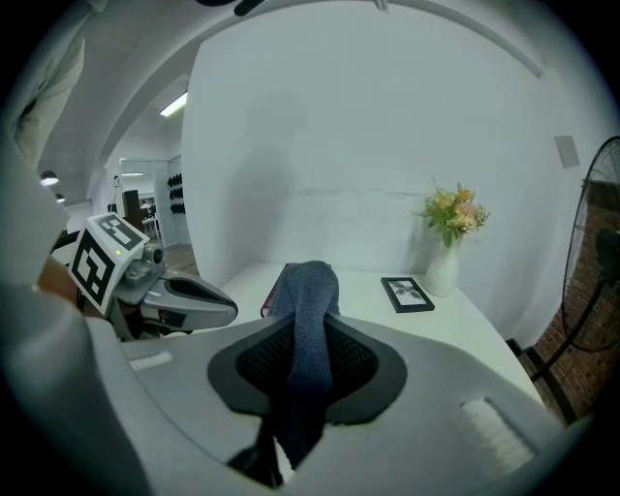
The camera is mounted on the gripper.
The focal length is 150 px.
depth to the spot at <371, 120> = 14.6 inches
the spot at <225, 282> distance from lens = 28.2 inches
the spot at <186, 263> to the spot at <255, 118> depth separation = 72.4 inches
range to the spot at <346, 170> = 17.3 inches
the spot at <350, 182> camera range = 17.7 inches
